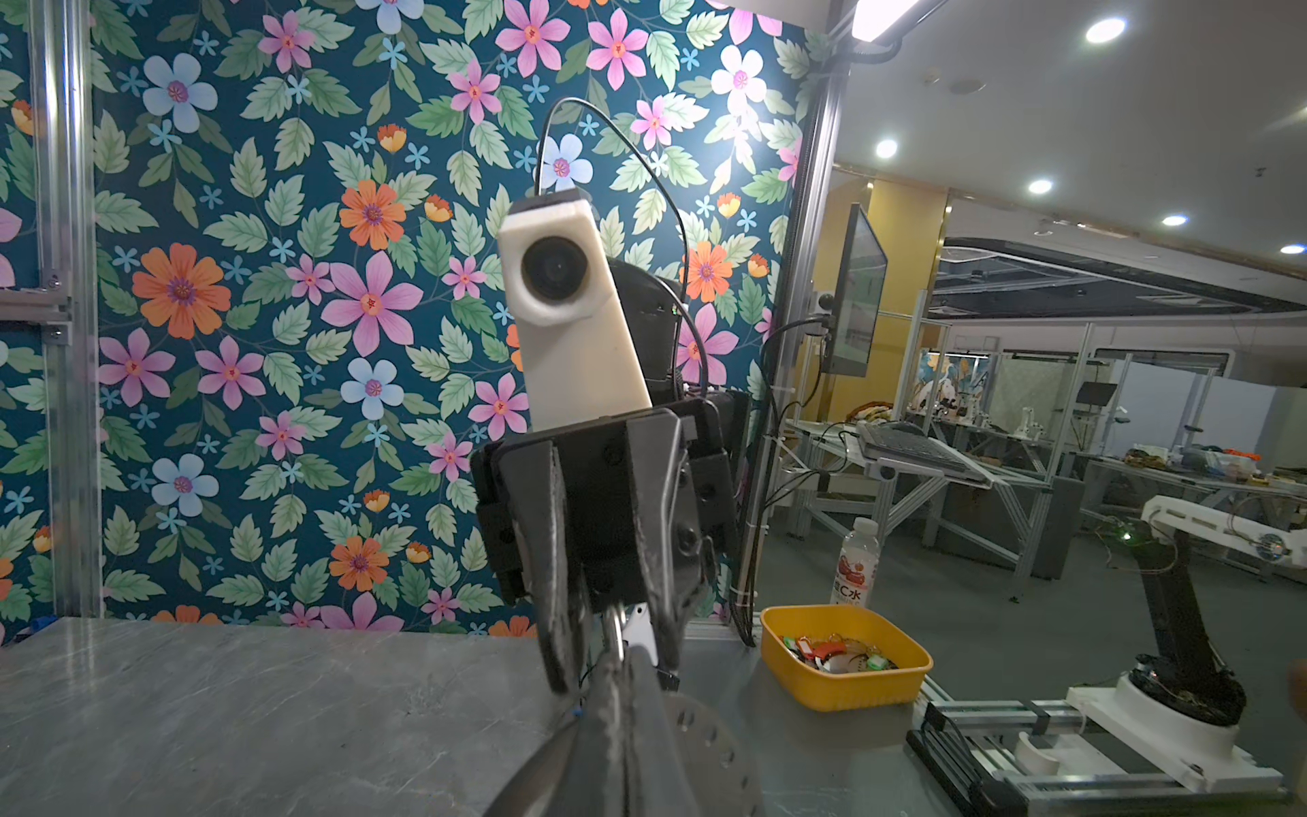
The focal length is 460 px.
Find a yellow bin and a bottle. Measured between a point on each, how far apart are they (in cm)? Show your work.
Yellow bin: pixel (828, 693), depth ~ 63.9 cm
Bottle: pixel (860, 554), depth ~ 86.0 cm
Offset in the image plane ~ 19.6 cm
Depth offset = 86.0 - 63.9 = 22.1 cm
Straight-line distance = sqrt(offset in the image plane**2 + depth offset**2) = sqrt(19.6**2 + 22.1**2) = 29.5 cm
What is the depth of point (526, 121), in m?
0.669
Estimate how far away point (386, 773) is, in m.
0.480
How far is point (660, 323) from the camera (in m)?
0.261
